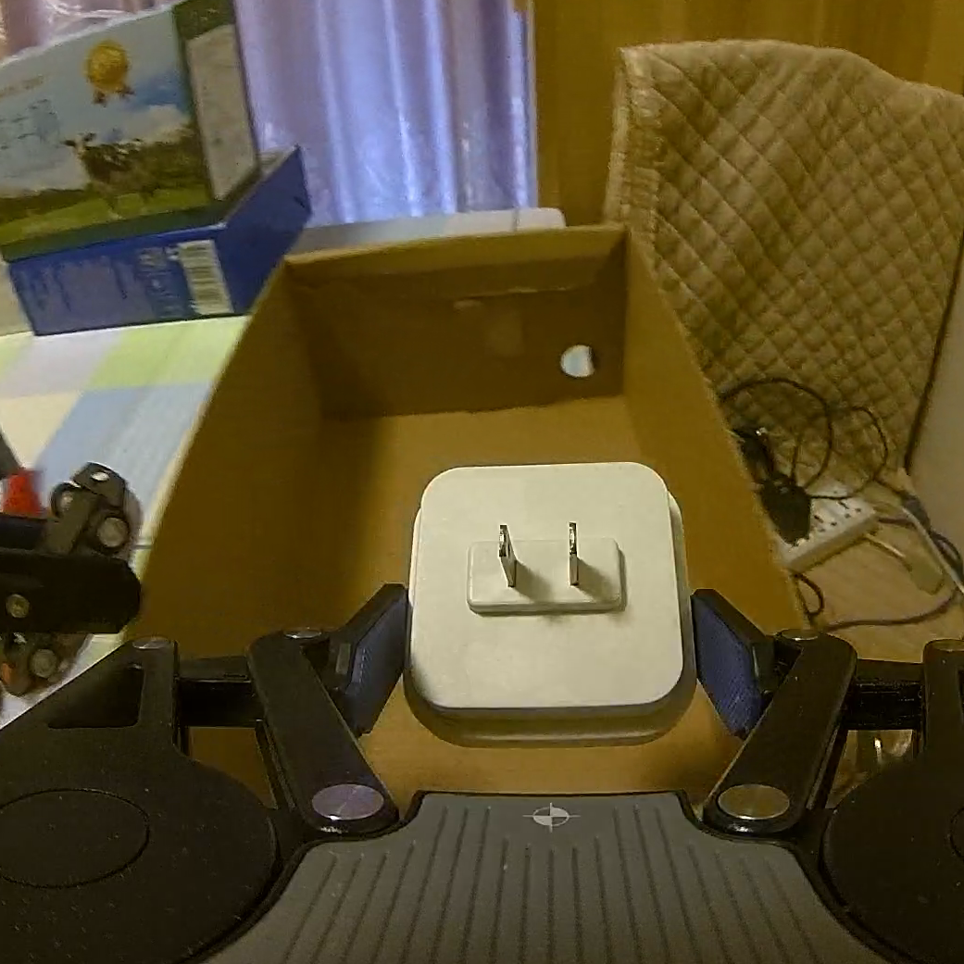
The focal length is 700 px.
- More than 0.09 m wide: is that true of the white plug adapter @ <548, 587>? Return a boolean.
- False
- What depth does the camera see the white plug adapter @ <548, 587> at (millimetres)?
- Somewhere near 123 mm.
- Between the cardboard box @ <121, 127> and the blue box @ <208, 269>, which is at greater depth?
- I think the blue box.
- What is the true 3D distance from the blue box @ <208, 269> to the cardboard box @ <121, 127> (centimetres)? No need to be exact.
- About 16 cm.
